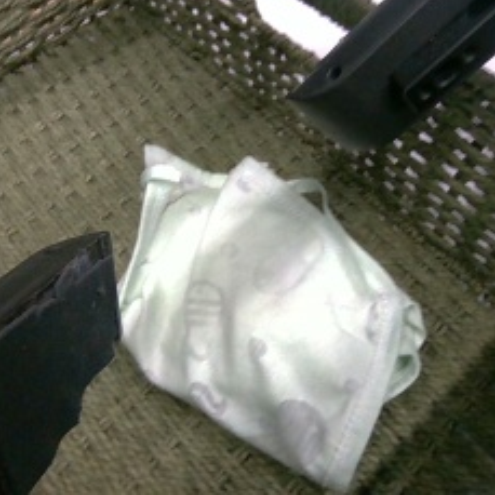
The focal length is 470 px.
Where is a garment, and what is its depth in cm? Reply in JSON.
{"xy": [273, 331], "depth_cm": 20.2}
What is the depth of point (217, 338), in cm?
20.7
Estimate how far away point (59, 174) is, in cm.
27.9
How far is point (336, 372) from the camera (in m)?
0.194
